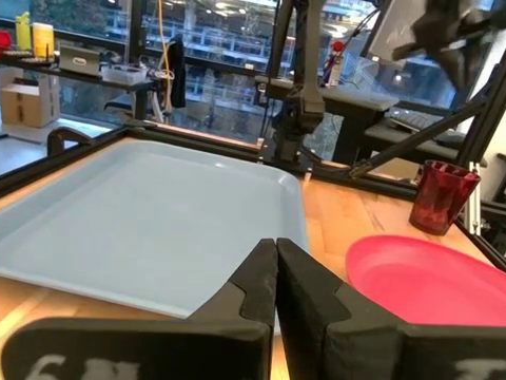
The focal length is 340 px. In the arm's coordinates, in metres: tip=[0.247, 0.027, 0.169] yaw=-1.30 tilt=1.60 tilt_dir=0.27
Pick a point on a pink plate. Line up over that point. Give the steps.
Pink plate: pixel (439, 288)
Going straight down, the gripper lands: below the picture
Gap right in the picture ≈ 0.285 m
Gap up in the picture ≈ 0.283 m
Picture right, in the arm's axes = (cos(yaw), sin(yaw)) = (cos(-1.30), sin(-1.30)) = (0.267, -0.964)
Picture up, in the arm's axes = (-sin(yaw), cos(yaw)) = (0.964, 0.267)
Move = gap right · picture right + gap up · picture up = 0.285 · (0.267, -0.964) + 0.283 · (0.964, 0.267) = (0.349, -0.199) m
Goal = tip + move = (0.247, 0.027) + (0.349, -0.199) = (0.596, -0.172) m
Distance to move = √(0.349² + (-0.199)²) = 0.402 m
Lined up already (within 0.02 m)? 0.402 ≥ 0.02, so no
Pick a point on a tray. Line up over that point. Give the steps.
Tray: pixel (136, 232)
Going straight down, the gripper lands: below the picture
Gap right in the picture ≈ -0.113 m
Gap up in the picture ≈ 0.299 m
Picture right, in the arm's axes = (cos(yaw), sin(yaw)) = (cos(-1.30), sin(-1.30)) = (0.267, -0.964)
Picture up, in the arm's axes = (-sin(yaw), cos(yaw)) = (0.964, 0.267)
Move = gap right · picture right + gap up · picture up = -0.113 · (0.267, -0.964) + 0.299 · (0.964, 0.267) = (0.258, 0.189) m
Goal = tip + move = (0.247, 0.027) + (0.258, 0.189) = (0.505, 0.216) m
Distance to move = √(0.258² + 0.189²) = 0.320 m
Lined up already (within 0.02 m)? 0.320 ≥ 0.02, so no
